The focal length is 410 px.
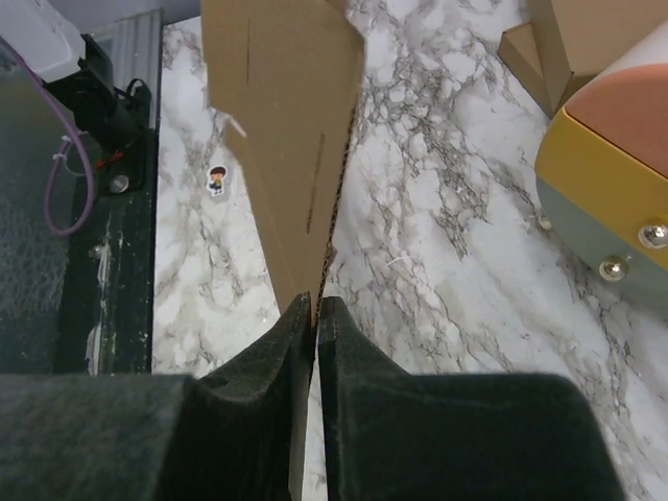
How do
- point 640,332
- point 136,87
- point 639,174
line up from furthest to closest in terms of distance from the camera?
point 136,87 > point 640,332 > point 639,174

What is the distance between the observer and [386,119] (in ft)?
1.827

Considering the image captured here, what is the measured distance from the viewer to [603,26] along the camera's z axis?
17.14 inches

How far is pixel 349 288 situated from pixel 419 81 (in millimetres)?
314

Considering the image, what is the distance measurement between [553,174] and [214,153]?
439 mm

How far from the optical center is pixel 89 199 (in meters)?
0.574

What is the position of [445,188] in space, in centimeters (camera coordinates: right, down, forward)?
(13.3, -7.8, 50.0)

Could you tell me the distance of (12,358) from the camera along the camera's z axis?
51.6cm

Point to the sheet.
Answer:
(286,136)

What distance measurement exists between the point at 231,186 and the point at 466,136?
31.7cm

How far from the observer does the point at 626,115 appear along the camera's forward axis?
273 mm

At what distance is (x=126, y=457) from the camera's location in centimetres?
3.0

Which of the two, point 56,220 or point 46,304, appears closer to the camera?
point 46,304

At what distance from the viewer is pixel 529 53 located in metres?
0.517

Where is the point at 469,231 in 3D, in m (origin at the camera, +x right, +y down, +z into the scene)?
(0.154, -0.025, 0.474)

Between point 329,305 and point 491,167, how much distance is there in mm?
434

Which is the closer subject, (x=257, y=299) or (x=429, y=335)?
(x=429, y=335)

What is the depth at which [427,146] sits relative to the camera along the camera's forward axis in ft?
1.735
